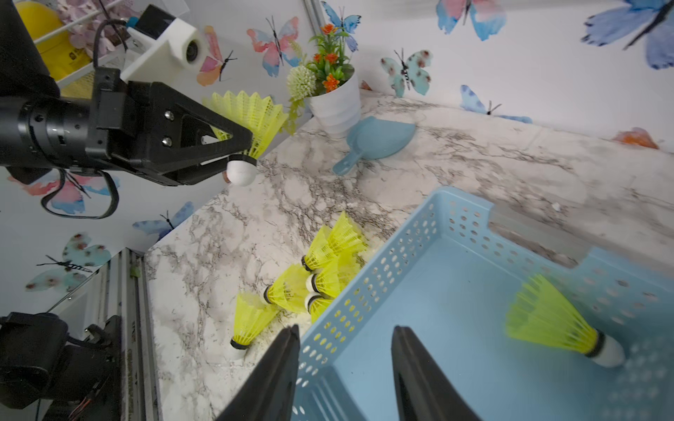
(1) From the camera's view, which side of the shuttlecock at pixel (252, 112), right or left, is nearer to the gripper?
A) right
B) left
Solution: A)
(2) If you push the shuttlecock at pixel (252, 112) sideways from its left side, as seen from the camera, does it move away from the gripper or toward the gripper?
A) away from the gripper
B) toward the gripper
Solution: B)
